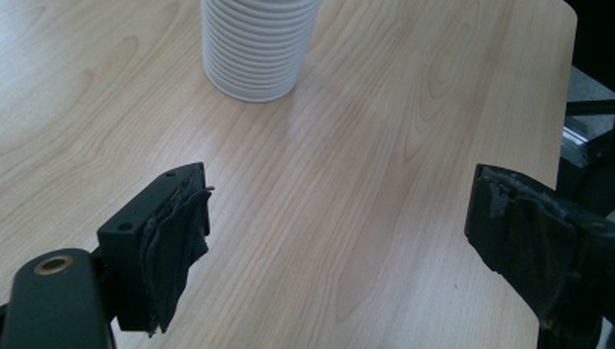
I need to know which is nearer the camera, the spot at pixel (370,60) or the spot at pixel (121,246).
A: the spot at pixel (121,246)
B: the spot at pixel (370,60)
A
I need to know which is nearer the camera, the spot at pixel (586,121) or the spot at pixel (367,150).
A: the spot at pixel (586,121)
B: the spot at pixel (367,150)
B
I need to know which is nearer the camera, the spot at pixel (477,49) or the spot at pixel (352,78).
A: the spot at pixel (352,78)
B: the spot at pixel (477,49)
A
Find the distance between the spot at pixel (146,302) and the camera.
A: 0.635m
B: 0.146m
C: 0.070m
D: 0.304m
C
